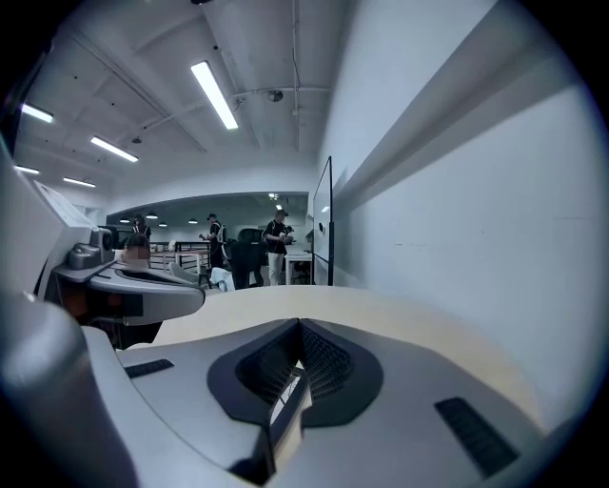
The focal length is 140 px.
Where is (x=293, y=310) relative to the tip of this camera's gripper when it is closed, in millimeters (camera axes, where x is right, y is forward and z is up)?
(-31, 408, -198)

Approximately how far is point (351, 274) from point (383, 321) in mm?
1108

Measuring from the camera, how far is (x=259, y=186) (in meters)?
3.073

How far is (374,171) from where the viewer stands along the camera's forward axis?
0.880 m

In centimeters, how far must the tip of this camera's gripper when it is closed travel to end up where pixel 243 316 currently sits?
43.0

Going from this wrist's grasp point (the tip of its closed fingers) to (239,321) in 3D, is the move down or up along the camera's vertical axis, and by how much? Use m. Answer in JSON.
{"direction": "down", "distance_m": 0.194}

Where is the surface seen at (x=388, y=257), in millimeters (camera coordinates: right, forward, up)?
(535, 822, -86)

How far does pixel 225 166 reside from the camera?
2965 mm

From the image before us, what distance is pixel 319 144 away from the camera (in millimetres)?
2596

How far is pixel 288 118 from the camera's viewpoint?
2157 mm

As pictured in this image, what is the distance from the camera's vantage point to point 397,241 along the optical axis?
735 mm

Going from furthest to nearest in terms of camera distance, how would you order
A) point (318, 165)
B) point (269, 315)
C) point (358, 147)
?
point (318, 165), point (358, 147), point (269, 315)

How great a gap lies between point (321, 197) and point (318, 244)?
58.8cm

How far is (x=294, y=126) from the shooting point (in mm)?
2367

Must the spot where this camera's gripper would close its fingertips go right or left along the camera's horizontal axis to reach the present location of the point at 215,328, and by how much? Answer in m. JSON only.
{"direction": "left", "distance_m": 0.252}

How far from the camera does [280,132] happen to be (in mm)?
2558

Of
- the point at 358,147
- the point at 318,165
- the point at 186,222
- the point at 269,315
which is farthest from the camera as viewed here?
the point at 186,222

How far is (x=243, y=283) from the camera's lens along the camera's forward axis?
1.700m

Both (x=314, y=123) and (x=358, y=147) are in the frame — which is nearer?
(x=358, y=147)

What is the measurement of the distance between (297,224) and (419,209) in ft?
15.632

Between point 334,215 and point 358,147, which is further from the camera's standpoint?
point 334,215

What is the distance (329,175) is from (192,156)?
3.926 meters

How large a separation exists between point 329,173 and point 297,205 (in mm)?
4099

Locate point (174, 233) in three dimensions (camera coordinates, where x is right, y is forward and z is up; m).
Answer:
(-5.093, 4.522, 0.402)

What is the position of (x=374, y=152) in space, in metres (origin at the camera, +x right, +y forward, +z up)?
(0.394, 0.670, 0.513)

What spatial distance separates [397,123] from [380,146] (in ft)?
0.590

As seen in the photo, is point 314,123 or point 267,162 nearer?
point 314,123
